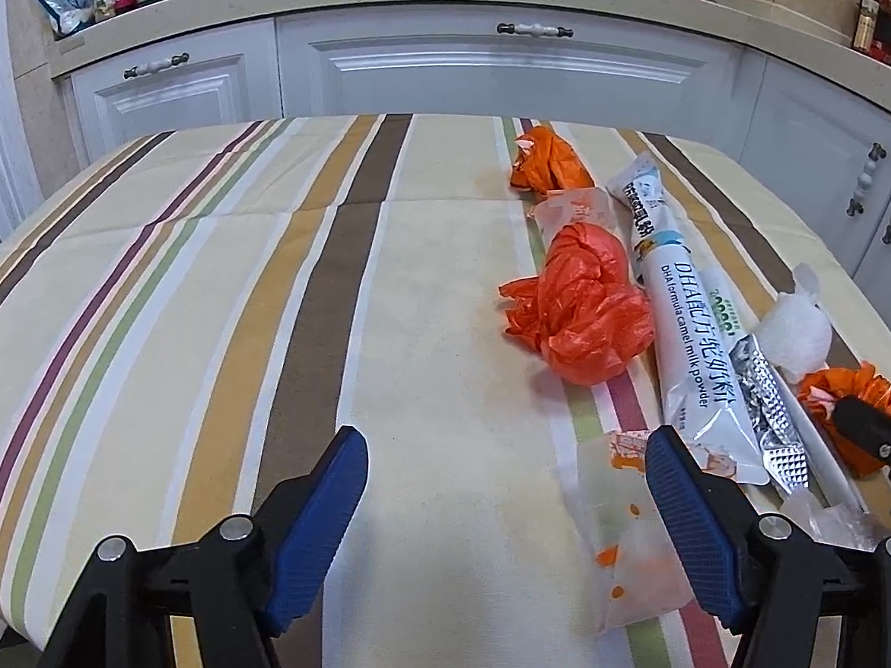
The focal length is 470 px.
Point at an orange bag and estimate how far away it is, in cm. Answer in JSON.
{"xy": [580, 313], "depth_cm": 18.7}
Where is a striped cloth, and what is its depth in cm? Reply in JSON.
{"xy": [170, 340], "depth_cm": 19.9}
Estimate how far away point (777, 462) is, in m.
0.161
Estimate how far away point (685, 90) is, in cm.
74.9
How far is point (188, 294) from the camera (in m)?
0.226
